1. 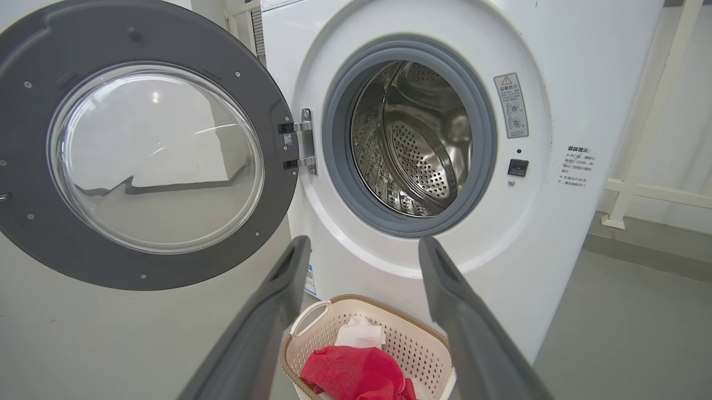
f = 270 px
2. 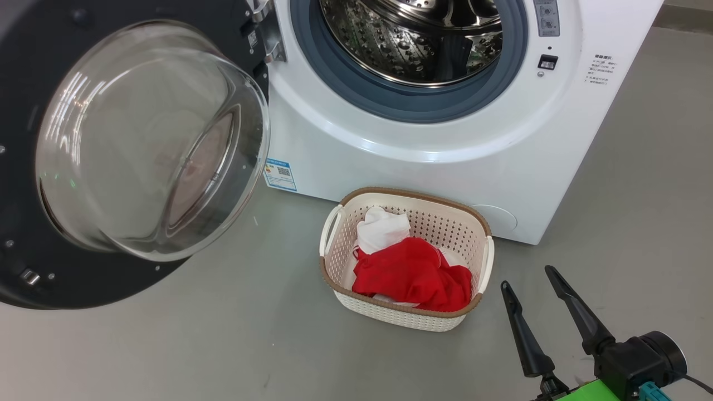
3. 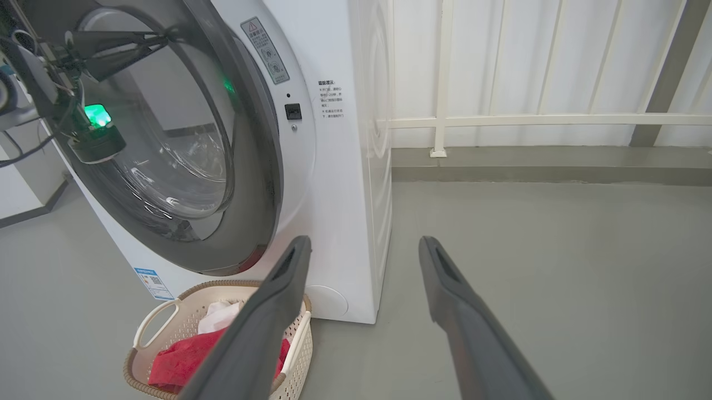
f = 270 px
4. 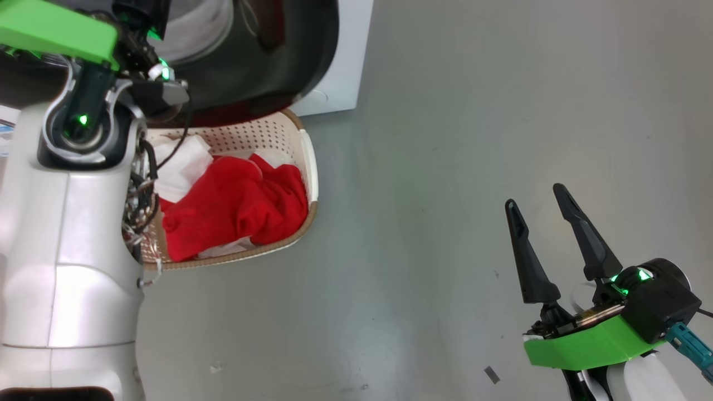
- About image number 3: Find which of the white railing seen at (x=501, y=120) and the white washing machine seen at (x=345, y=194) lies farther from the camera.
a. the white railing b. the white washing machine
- a
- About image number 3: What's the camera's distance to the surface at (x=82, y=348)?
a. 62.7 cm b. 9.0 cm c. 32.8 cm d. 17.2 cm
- a
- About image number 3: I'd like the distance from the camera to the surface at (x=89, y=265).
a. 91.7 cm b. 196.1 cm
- a
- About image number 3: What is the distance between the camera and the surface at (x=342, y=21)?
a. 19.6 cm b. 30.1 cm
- b
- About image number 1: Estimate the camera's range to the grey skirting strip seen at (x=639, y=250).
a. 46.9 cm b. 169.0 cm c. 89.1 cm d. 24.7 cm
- c
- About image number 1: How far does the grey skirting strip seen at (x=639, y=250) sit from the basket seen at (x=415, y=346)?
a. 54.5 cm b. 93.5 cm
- b
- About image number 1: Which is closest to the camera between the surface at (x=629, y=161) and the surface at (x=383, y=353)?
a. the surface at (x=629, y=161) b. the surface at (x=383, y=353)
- b
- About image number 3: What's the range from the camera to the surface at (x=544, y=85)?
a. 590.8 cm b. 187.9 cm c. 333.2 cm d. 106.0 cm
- d
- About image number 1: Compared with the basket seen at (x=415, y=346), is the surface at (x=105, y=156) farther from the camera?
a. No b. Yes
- a
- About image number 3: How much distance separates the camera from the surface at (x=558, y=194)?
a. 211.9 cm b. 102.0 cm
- b
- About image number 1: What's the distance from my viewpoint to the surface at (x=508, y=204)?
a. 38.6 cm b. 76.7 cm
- a
